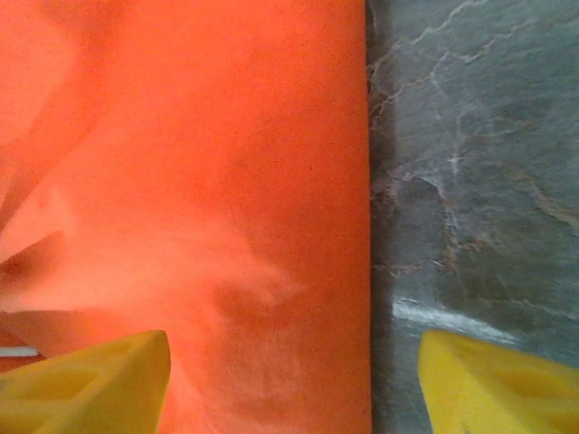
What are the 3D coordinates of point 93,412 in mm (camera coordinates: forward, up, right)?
(61, -34, -35)

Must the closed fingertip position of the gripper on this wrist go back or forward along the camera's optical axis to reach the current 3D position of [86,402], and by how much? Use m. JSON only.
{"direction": "back", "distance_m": 0.034}

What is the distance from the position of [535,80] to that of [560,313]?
5.9 cm

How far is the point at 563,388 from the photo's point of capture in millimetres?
64

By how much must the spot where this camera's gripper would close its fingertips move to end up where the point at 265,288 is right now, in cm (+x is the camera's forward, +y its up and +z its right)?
(0.5, 1.4, -0.8)

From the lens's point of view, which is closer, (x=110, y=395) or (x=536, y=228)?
(x=110, y=395)

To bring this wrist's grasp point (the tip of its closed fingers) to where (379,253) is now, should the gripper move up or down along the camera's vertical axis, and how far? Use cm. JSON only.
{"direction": "up", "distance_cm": 2.3}

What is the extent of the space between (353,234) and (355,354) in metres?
0.037

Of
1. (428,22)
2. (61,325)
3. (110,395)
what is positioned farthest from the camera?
(61,325)

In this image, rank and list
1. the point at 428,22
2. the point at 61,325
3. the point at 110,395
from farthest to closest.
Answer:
the point at 61,325, the point at 428,22, the point at 110,395

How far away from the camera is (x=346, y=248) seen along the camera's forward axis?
3.82 inches

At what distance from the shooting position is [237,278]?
101 mm

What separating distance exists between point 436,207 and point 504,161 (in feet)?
0.066

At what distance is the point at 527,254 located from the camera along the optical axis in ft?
0.296

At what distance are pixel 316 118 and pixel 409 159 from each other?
0.094ft

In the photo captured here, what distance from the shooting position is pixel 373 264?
11.2 centimetres

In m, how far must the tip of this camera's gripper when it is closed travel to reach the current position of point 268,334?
0.011

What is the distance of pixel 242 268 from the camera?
0.325ft

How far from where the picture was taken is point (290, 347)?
0.331 feet

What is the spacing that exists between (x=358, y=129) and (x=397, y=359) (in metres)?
0.077

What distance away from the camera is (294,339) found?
0.100 meters

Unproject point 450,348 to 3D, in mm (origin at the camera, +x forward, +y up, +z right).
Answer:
(78, -30, 35)

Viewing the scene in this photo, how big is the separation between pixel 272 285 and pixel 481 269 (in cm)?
5.8

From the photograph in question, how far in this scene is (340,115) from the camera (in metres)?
0.091

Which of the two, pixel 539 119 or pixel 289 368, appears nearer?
pixel 539 119

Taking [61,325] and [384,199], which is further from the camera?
[61,325]

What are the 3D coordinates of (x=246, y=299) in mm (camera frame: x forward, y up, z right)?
(102, -25, -13)
